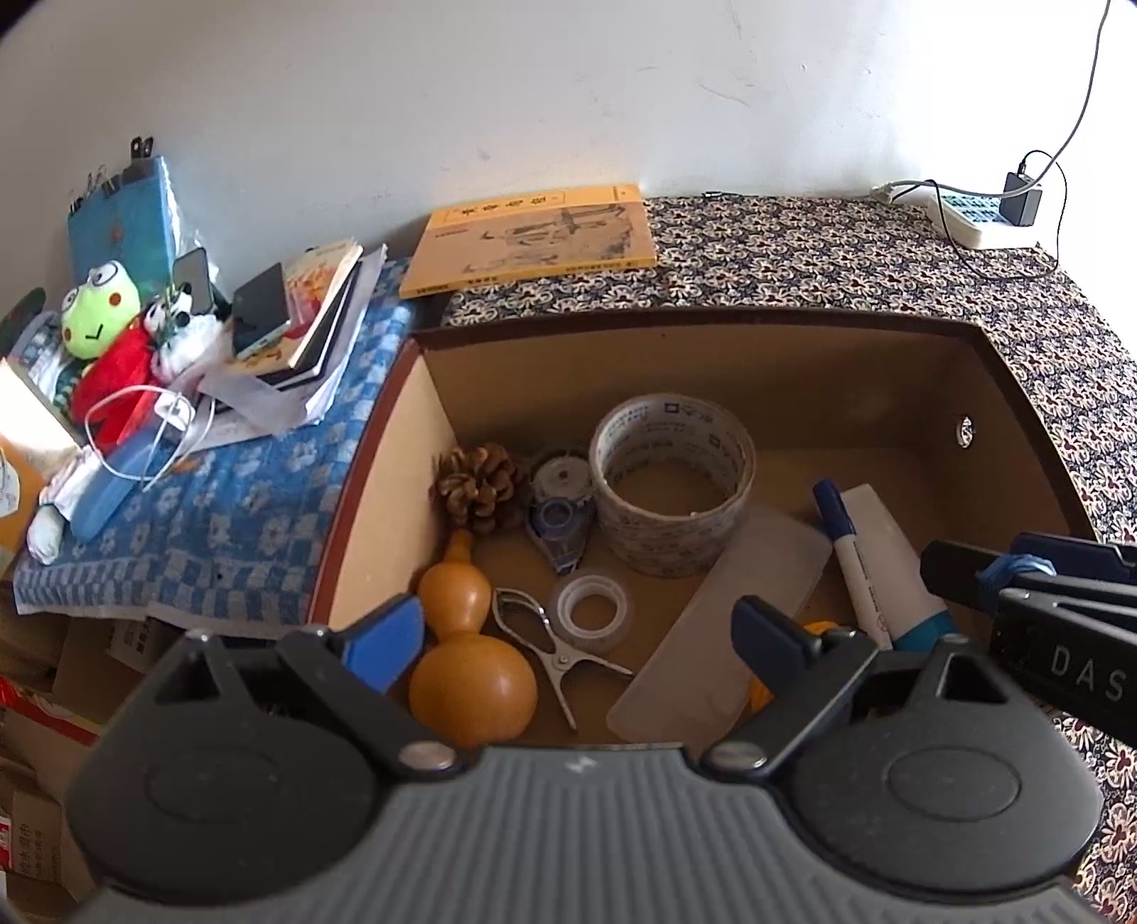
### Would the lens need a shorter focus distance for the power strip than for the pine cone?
no

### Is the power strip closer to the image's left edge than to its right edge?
no

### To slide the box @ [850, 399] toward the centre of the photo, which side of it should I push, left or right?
right

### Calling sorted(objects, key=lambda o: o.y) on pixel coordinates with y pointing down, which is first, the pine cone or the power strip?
the power strip

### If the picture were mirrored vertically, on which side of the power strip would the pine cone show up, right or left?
left

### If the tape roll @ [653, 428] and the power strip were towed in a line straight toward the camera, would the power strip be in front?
no

